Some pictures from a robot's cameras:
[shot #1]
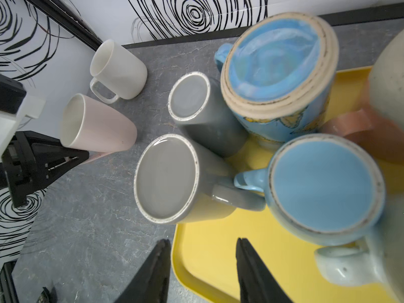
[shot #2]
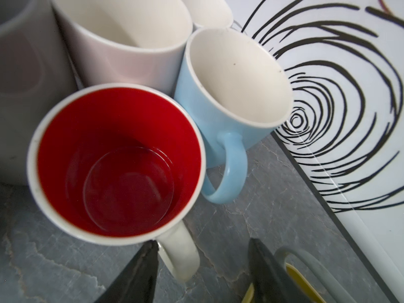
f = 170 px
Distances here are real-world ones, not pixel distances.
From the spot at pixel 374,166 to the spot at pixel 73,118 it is 31.7 centimetres.
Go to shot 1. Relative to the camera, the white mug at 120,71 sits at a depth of 34.8 centimetres.
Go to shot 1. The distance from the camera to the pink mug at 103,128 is 27.7 centimetres.
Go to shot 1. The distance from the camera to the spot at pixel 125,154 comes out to 37.6 centimetres.
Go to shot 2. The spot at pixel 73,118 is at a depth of 9.3 centimetres.
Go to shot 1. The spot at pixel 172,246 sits 24.4 centimetres from the camera.
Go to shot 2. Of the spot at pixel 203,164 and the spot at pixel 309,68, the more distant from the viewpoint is the spot at pixel 309,68.
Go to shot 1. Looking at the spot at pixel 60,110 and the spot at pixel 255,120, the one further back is the spot at pixel 60,110.
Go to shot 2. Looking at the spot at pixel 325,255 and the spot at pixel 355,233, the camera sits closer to the spot at pixel 325,255.
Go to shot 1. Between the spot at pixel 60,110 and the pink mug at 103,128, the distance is 43.6 centimetres.
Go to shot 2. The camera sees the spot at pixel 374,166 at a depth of 21.4 centimetres.
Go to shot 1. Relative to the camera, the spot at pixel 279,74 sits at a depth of 11.8 centimetres.
